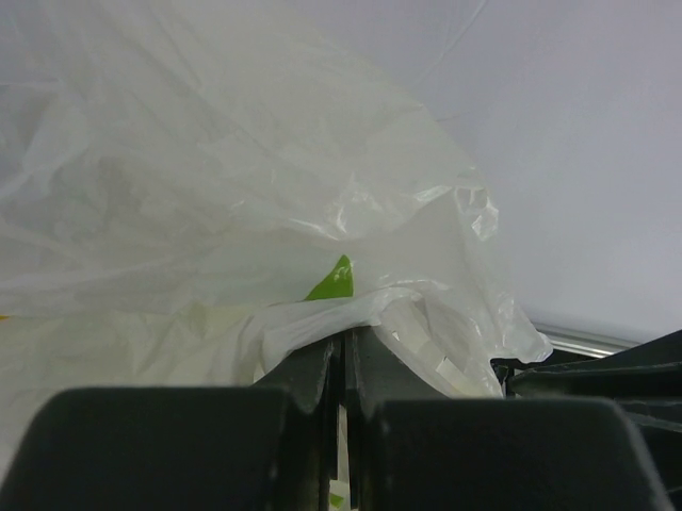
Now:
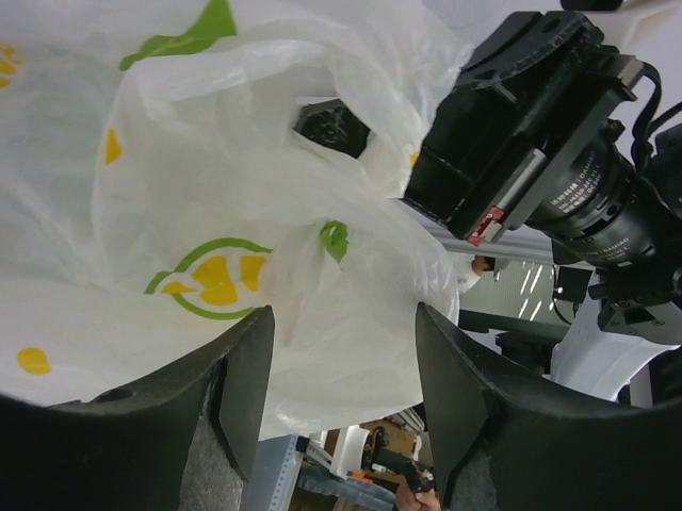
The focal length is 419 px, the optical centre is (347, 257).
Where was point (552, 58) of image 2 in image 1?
moved
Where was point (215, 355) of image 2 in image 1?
on the gripper
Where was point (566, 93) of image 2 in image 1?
moved
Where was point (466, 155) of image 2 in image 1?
moved
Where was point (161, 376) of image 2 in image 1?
on the gripper
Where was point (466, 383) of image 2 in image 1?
on the gripper
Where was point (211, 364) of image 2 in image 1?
on the gripper
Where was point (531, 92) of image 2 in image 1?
moved
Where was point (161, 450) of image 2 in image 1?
on the gripper
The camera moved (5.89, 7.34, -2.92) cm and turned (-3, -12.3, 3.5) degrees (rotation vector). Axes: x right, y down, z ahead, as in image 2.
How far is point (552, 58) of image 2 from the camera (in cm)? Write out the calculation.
In image 1: it moved, so can't triangulate
Estimated depth ≈ 16.7 cm
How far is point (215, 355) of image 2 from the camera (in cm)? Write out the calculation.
In image 1: it moves with the camera, so can't triangulate
Estimated depth ≈ 9.5 cm
